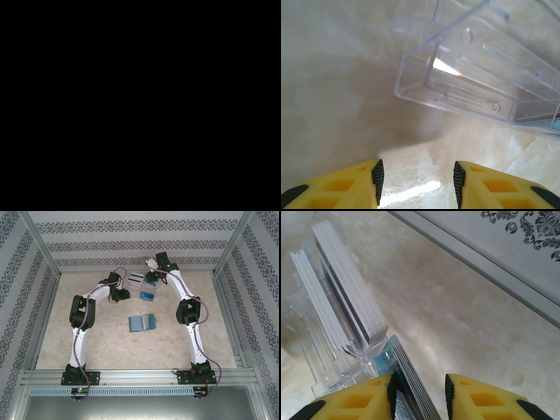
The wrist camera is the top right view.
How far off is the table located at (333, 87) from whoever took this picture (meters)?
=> 0.08m
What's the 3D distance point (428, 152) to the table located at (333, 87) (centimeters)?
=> 7cm
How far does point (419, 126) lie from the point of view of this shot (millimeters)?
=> 104mm
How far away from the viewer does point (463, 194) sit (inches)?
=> 3in
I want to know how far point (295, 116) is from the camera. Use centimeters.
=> 7cm
